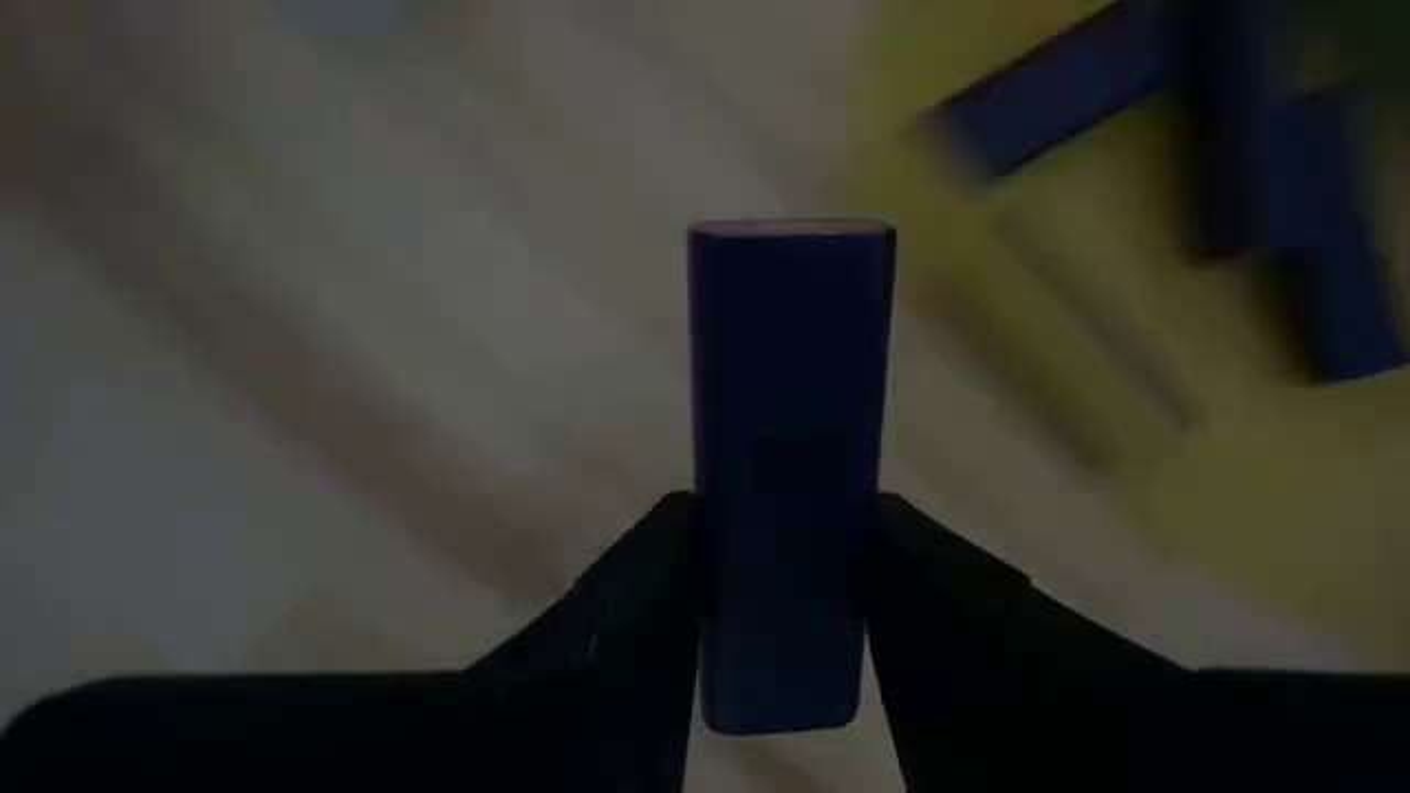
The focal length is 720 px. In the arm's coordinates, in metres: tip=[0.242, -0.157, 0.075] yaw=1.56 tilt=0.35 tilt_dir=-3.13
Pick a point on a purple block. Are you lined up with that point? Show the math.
Purple block: pixel (792, 443)
Going straight down, the gripper lands at: (781, 522)
Offset right in the image ≈ 0.000 m
Offset up in the image ≈ 0.013 m
Image right, in the arm's axes = (cos(yaw), sin(yaw)) = (cos(1.56), sin(1.56)) = (0.011, 1.000)
Image up, in the arm's axes = (-sin(yaw), cos(yaw)) = (-1.000, 0.011)
Move = offset right * image right + offset up * image up = 0.000 * (0.011, 1.000) + 0.013 * (-1.000, 0.011) = (-0.013, 0.000) m
Target = tip + move = (0.242, -0.157) + (-0.013, 0.000) = (0.229, -0.157) m
Length of the move = sqrt((-0.013)^2 + 0.000^2) = 0.013 m
Lined up (within 0.02 m)? 0.013 < 0.02, so yes
